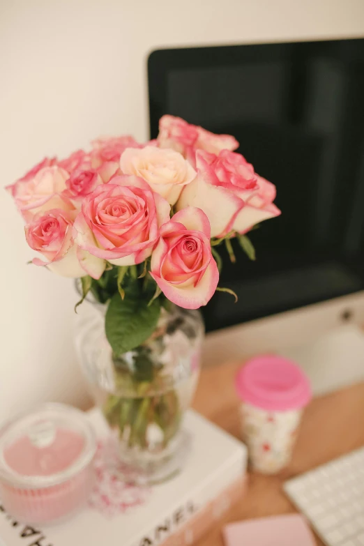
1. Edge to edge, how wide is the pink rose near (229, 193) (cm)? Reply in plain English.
roughly 7.2 cm
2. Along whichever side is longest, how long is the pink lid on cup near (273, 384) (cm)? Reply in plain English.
My estimate is 8.8 cm.
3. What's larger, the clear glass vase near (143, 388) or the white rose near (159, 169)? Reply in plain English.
Going with the clear glass vase.
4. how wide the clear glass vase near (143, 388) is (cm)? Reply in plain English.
It measures about 11.0 cm.
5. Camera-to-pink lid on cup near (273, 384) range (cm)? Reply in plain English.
83.2 cm, roughly.
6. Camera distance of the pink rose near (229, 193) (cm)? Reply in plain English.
It's 61.5 cm away.
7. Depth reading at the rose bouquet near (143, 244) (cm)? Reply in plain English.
About 57.9 cm.
